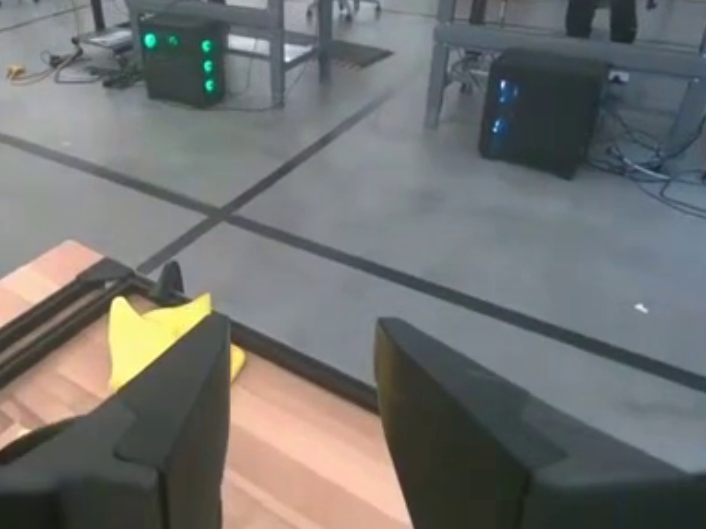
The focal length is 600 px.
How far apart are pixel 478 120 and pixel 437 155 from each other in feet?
1.637

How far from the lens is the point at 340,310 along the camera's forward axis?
2133 millimetres

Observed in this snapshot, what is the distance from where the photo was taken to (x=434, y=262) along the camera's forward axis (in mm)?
2384

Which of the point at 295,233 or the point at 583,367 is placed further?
the point at 295,233

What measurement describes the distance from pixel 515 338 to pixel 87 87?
308.1 centimetres

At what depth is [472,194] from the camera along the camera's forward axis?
2814mm

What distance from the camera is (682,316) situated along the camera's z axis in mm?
2211

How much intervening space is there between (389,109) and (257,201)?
1224 mm

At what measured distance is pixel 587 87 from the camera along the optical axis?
277.4 centimetres

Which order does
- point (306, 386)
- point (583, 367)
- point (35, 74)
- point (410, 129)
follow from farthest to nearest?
point (35, 74) → point (410, 129) → point (583, 367) → point (306, 386)

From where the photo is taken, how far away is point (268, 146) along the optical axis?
3.120m

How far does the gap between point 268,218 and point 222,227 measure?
0.204 m

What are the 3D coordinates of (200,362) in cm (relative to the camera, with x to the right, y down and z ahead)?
(-2.1, 1.3, 8.2)

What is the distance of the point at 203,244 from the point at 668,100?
2.489 meters

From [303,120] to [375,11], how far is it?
6.533 feet

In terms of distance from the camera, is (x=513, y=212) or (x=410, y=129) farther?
(x=410, y=129)

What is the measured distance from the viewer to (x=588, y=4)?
9.800 feet

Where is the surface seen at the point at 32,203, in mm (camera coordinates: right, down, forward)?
(-1454, -275, 2577)

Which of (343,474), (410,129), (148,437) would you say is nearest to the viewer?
(148,437)

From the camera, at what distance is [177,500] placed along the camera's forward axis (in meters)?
0.063

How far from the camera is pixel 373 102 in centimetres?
360.3

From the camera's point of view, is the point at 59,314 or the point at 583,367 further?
the point at 583,367

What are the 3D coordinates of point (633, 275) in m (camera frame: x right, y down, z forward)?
(0.993, 0.036, 2.384)
